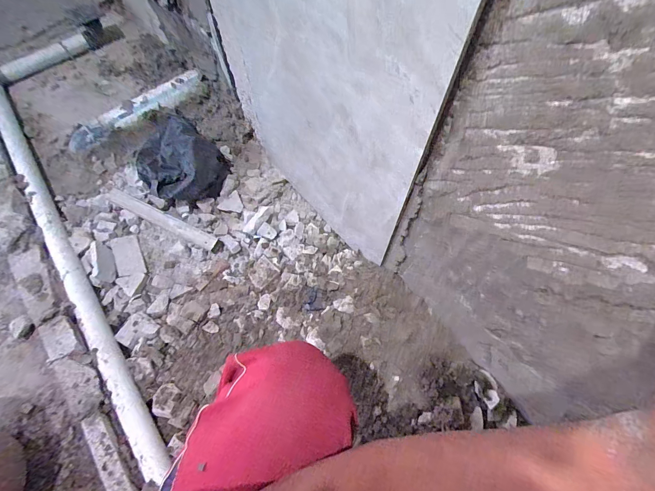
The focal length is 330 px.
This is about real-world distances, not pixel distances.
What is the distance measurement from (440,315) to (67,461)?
0.786 m

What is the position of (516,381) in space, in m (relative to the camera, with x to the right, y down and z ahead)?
(0.321, 0.232, 0.558)

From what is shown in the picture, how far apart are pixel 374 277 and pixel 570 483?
506 mm

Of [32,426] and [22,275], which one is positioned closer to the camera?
[32,426]

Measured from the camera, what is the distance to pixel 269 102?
0.729 m

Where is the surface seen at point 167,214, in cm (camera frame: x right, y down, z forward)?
(-42.6, -8.1, 87.4)

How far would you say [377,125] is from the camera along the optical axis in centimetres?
44.3

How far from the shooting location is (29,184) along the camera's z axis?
96.0 centimetres

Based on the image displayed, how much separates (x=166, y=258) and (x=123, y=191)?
24.7 centimetres

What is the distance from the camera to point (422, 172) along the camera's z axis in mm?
442

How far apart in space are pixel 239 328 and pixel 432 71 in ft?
2.029

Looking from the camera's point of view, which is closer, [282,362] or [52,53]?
[282,362]

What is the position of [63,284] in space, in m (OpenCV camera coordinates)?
(-0.615, 0.092, 0.765)

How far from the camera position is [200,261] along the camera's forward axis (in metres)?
0.825

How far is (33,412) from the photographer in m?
0.700

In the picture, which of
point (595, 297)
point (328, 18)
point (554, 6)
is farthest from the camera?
point (328, 18)

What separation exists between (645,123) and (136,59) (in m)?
1.507

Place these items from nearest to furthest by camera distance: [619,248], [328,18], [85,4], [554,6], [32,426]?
1. [554,6]
2. [619,248]
3. [328,18]
4. [32,426]
5. [85,4]

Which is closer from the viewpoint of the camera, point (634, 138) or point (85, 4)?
point (634, 138)

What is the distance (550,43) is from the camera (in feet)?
0.810

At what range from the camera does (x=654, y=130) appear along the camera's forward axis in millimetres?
227

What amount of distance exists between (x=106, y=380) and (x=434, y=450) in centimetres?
67.2

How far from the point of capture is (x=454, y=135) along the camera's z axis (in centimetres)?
37.1
